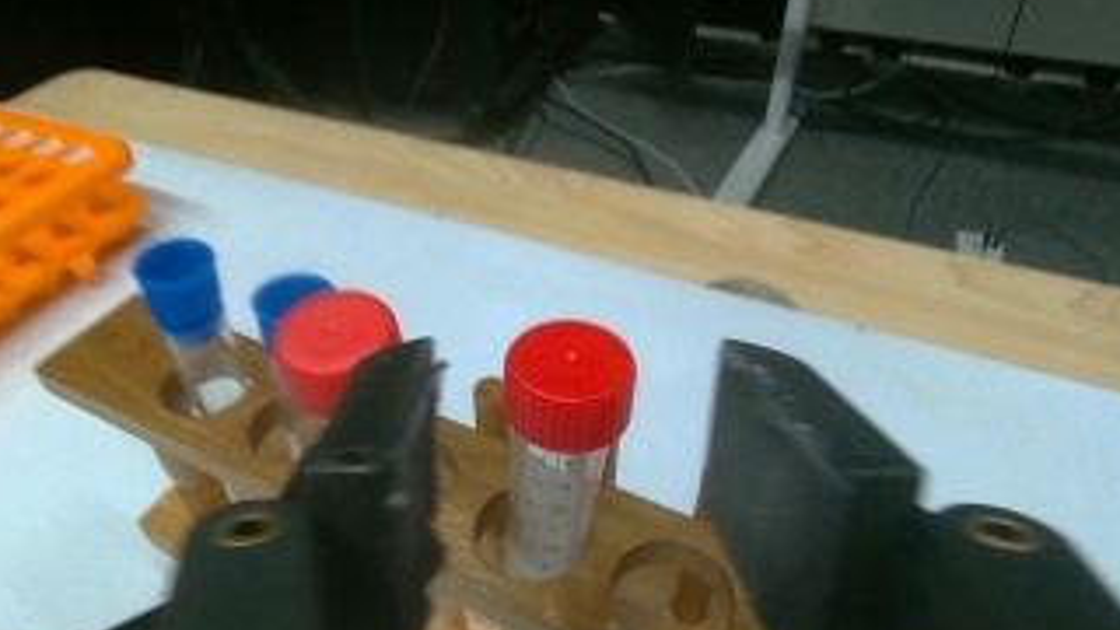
How wide must the gripper open to fit around the red cap at x=568, y=362? Reply in plain English.
Edge to edge, the red cap at x=568, y=362 spans 1.9 centimetres.
